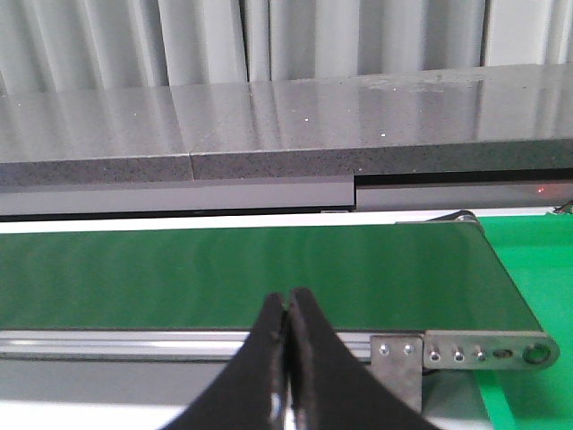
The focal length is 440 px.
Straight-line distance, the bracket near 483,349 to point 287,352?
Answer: about 23.8 cm
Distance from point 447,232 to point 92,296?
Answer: about 30.6 cm
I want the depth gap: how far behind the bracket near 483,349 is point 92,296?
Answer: about 7.2 cm
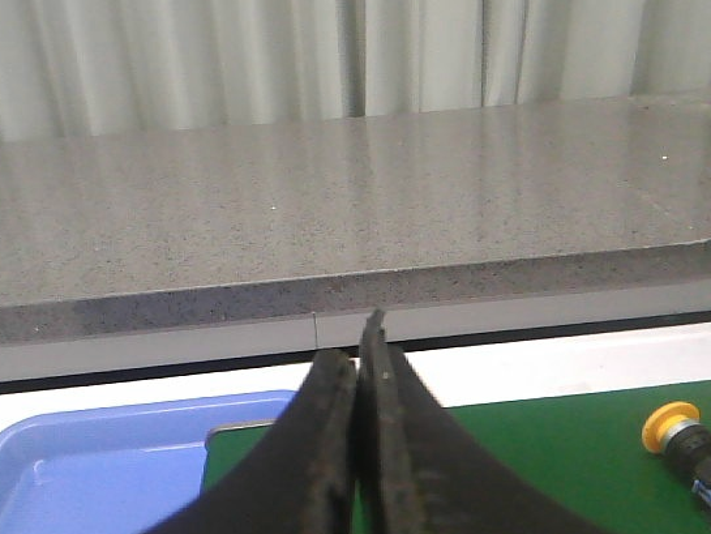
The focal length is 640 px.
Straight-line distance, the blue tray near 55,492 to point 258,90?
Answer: about 79.7 cm
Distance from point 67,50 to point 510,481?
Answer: about 121.0 cm
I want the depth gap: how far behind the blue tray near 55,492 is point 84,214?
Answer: about 28.8 cm
